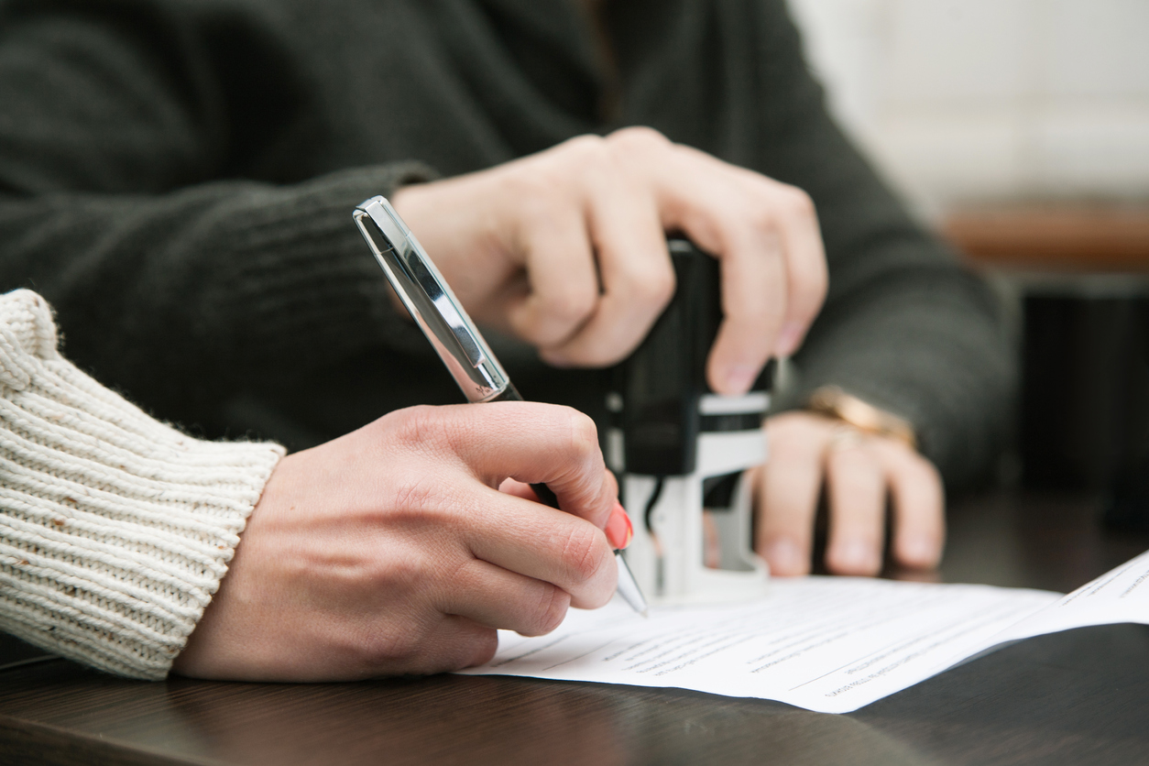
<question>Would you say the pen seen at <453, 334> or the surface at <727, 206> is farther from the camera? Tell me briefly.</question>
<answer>The surface at <727, 206>, it's more distant.</answer>
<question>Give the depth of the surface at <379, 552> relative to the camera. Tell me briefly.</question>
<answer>It's roughly 36.9 centimeters from the lens.</answer>
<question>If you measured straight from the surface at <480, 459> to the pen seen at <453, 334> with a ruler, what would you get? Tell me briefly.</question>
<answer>3.4 centimeters or so.</answer>
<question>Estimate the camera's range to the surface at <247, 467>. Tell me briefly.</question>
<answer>The surface at <247, 467> sits about 38.7 centimeters away.</answer>
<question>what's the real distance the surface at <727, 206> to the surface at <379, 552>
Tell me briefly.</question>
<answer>Around 18.8 centimeters.</answer>
